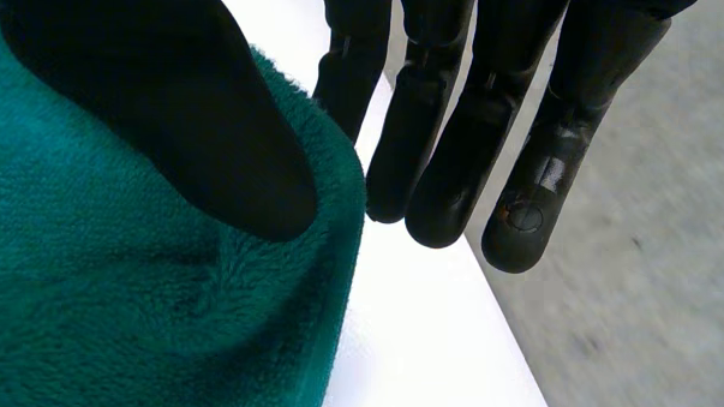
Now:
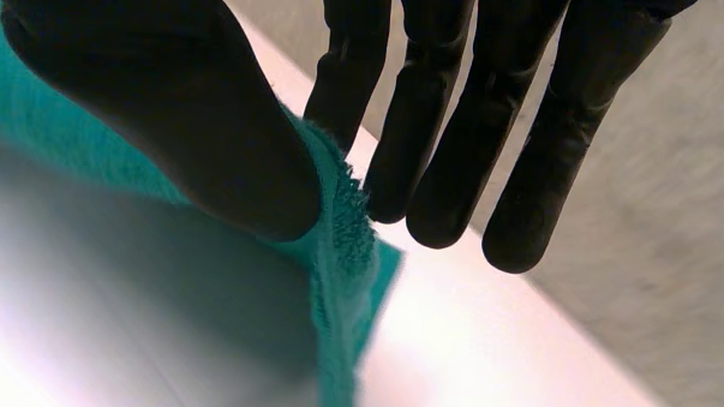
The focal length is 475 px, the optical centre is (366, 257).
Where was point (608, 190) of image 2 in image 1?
[688, 356]
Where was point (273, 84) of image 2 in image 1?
hidden
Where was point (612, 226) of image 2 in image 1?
[677, 401]
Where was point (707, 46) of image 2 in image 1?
out of view
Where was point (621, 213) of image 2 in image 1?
[695, 390]
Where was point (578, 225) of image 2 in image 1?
[633, 381]
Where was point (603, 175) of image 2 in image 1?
[688, 336]
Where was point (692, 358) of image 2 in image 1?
out of view
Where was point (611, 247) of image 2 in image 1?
out of view
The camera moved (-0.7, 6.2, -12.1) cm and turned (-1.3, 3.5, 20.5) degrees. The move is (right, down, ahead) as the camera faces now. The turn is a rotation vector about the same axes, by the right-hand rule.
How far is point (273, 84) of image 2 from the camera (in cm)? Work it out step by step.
Match in image 1: hidden, so can't triangulate
Estimated depth ≈ 72.2 cm
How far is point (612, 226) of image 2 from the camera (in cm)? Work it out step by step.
Match in image 1: (677, 401)
Lens distortion: small
Without the rotation = (677, 401) rotated by (1.3, -3.5, -20.5) degrees = (664, 277)
Parallax in x = 664 − 612 = 52 px
Pixels from centre = 664 − 366 = 298 px
Depth = (focal length × move right − pixels from centre × move ahead) / parallax = (475 × (-0.7) − 298 × (-12.1)) / 52 = (-332.5 − (-3605.8)) / 52 = 3273.3 / 52 = 62.9 cm
